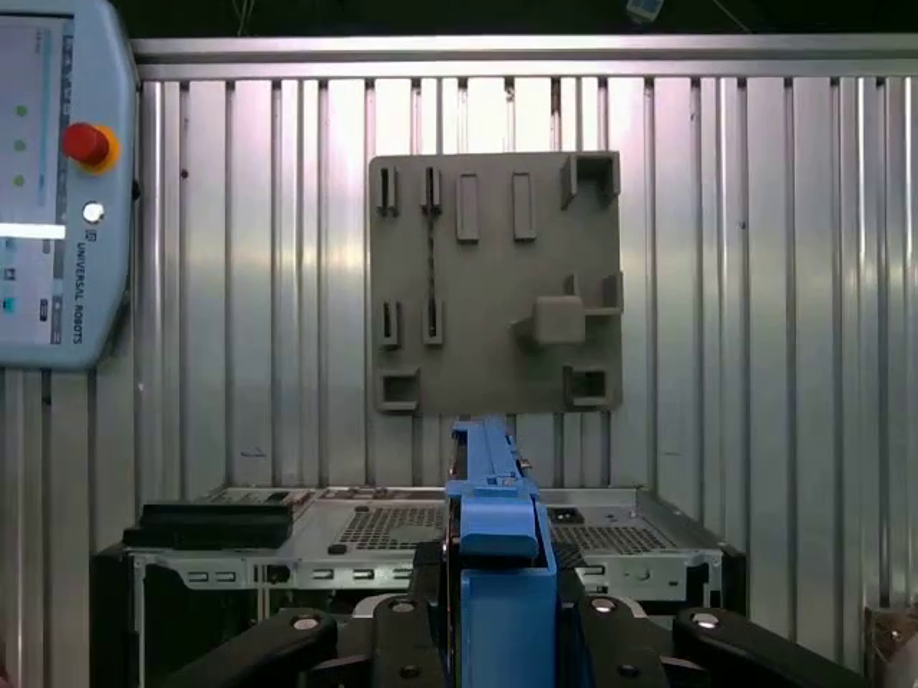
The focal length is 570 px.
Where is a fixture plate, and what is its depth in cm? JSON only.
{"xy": [495, 280], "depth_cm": 47.6}
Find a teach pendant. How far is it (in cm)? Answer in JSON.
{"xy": [58, 188], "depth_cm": 45.1}
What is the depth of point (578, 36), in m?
0.49
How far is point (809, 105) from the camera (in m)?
0.48
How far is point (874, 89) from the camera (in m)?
0.48
